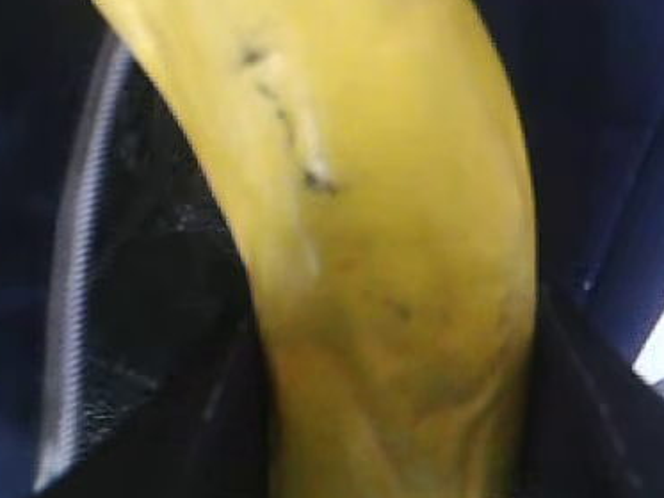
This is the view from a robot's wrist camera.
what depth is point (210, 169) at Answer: 9.9cm
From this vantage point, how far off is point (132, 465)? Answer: 8.2cm
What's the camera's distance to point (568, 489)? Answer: 9.4cm
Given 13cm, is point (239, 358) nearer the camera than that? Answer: yep
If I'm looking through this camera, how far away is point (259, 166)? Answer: 9.4cm
